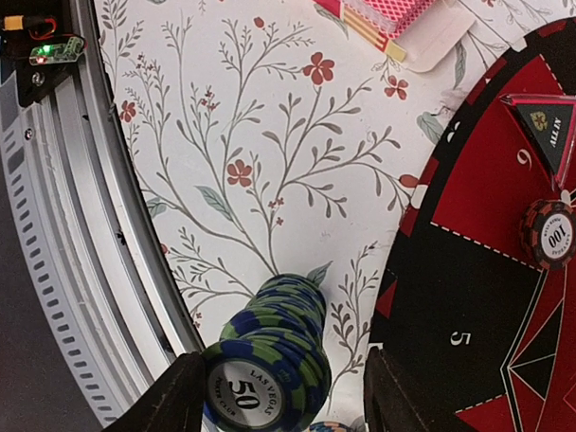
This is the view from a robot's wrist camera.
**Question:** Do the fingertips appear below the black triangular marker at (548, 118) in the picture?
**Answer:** Yes.

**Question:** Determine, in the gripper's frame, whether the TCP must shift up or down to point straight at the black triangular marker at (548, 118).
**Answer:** The gripper should go up.

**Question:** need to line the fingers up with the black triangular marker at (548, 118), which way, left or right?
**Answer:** Right, no doubt.

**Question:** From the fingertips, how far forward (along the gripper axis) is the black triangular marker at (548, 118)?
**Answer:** 0.092 m ahead.

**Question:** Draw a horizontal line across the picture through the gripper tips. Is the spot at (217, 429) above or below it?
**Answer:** The spot at (217, 429) appears below the gripper tips in the picture.

